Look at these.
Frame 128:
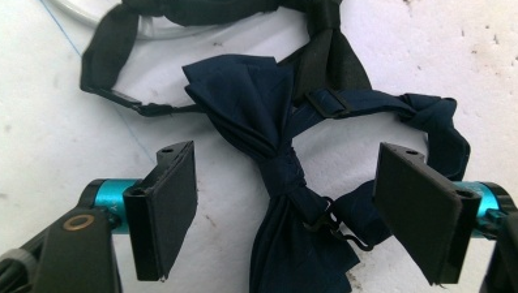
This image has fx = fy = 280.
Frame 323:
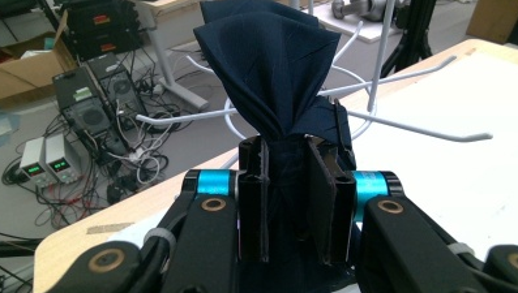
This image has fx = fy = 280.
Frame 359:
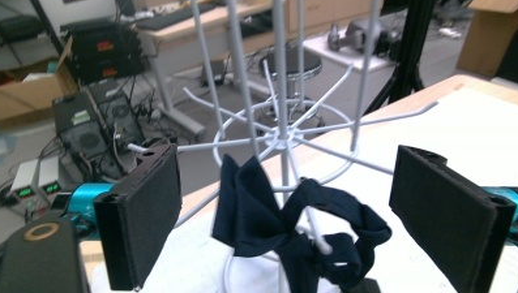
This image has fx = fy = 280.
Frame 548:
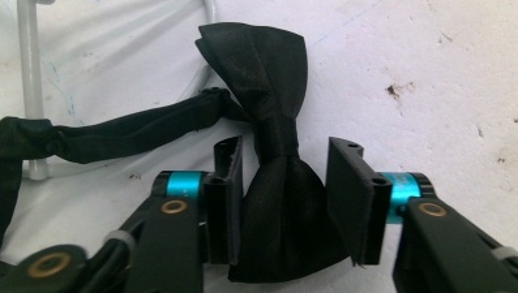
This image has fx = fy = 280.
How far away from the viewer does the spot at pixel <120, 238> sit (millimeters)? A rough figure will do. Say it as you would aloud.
Sixty-one millimetres

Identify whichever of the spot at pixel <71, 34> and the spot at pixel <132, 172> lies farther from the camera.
The spot at pixel <71, 34>

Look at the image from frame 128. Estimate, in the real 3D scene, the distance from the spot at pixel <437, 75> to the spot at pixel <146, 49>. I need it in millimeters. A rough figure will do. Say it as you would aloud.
One hundred fifty-nine millimetres

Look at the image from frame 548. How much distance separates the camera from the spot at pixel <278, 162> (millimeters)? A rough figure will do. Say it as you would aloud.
Ninety-five millimetres

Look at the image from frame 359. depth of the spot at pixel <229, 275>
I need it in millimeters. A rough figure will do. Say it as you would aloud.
Three hundred thirty-four millimetres

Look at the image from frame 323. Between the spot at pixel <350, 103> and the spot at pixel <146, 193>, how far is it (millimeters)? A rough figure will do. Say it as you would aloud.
Three hundred ninety-one millimetres

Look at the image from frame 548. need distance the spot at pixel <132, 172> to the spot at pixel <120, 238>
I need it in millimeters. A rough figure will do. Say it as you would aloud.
Fifty-eight millimetres

